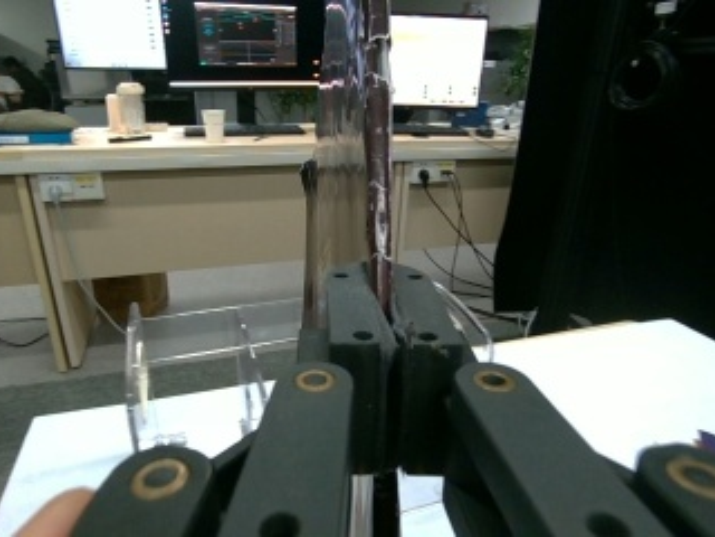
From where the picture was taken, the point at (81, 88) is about 4.224 metres away.
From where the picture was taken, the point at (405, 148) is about 1.689 metres away.
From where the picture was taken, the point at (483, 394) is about 0.069 metres away.
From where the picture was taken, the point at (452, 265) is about 2.417 metres away.
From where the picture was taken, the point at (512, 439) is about 0.060 metres away.
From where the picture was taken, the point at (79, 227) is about 1.435 metres away.
